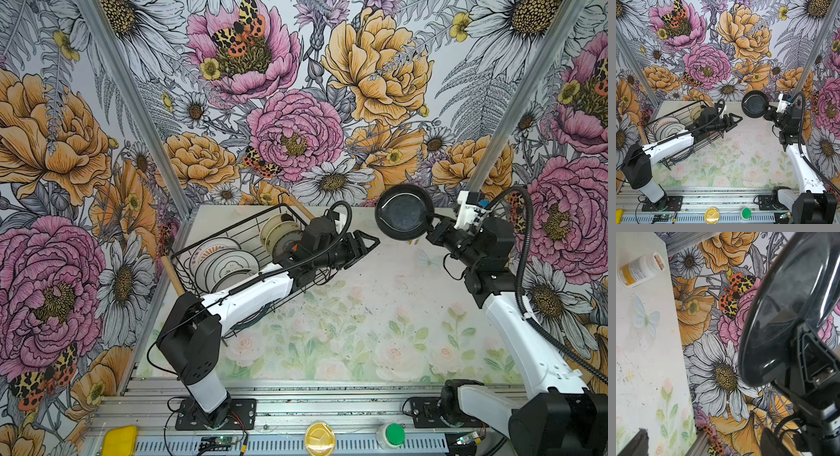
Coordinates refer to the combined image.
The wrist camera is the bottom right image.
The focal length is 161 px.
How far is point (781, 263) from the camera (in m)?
0.09
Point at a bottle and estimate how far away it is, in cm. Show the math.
Pixel: (641, 269)
Endpoints: (619, 279), (663, 259)
Size in pixels = √((663 - 619)² + (279 - 259)²) = 48 px
Real size ≈ 11.4 cm
Depth = focal length · real size / size in pixels = 161 · 11.4 / 48 = 38.2 cm
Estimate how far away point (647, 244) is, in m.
0.50
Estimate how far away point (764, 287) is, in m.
0.09
